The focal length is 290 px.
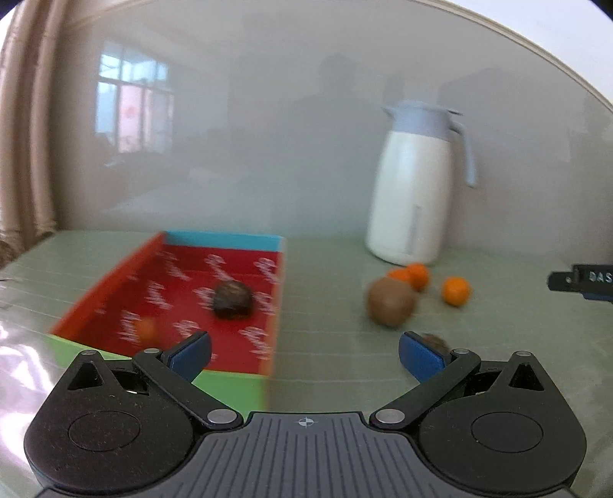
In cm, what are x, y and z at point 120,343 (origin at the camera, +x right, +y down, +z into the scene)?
(-18.0, 7.5, 22.8)

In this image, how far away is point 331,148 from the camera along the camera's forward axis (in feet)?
1.64

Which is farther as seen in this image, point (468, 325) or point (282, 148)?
point (282, 148)

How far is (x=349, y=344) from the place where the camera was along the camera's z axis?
273 millimetres

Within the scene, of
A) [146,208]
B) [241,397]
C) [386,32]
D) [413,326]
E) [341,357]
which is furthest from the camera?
[146,208]

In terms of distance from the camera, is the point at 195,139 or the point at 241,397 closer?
the point at 241,397

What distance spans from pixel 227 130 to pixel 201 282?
11.97 inches

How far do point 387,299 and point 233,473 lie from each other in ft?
0.87

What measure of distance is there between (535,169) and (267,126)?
62.4 centimetres

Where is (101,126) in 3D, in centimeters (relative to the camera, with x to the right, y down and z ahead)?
(-45.2, -30.6, 45.8)

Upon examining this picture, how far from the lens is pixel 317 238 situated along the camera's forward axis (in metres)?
0.54

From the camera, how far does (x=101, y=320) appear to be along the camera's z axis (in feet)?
0.70

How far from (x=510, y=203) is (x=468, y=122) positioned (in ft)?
0.71

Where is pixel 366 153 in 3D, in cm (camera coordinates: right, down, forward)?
(11.4, -21.0, 50.2)

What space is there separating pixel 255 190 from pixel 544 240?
28.99 inches

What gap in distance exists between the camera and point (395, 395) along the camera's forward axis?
21.3 cm

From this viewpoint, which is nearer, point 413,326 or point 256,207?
point 413,326

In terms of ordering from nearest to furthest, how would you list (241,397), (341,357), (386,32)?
(241,397) < (341,357) < (386,32)

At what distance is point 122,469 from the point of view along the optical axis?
0.04 meters

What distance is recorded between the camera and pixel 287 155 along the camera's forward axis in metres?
0.51

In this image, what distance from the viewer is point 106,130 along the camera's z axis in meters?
0.46

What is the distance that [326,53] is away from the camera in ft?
1.40

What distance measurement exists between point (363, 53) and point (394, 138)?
0.20 metres
